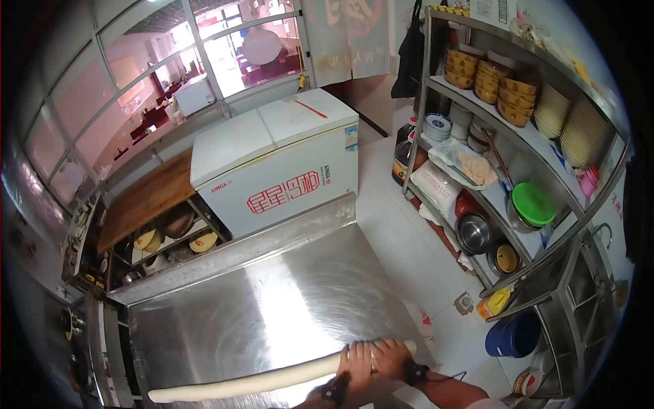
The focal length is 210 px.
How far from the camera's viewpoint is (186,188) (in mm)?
1142

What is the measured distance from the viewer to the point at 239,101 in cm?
142.2

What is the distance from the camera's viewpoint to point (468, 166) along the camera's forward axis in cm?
104.8

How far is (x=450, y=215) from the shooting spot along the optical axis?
1392 mm

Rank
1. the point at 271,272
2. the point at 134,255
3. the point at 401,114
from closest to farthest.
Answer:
the point at 271,272, the point at 134,255, the point at 401,114

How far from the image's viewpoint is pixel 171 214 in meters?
1.34

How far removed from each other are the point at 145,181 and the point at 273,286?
1.29 metres

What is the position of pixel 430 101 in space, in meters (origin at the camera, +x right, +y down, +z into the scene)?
(0.820, -0.803, 1.243)

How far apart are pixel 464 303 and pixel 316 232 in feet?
4.31

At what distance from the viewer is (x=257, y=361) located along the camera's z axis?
508 millimetres

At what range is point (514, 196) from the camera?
0.74 meters

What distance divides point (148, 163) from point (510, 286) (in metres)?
2.85

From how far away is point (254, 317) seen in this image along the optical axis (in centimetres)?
59.1

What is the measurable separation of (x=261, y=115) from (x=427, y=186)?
4.377ft

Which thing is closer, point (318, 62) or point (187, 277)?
point (187, 277)

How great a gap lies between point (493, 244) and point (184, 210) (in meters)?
2.30

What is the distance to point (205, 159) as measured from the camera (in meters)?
1.42

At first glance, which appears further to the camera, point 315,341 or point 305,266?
point 305,266

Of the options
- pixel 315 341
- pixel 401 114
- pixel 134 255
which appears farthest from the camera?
pixel 401 114

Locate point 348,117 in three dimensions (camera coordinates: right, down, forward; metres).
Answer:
(0.167, -0.554, 1.161)

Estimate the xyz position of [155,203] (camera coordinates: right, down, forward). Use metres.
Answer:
(-1.067, -0.042, 1.050)

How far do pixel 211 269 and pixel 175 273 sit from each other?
14.5 cm
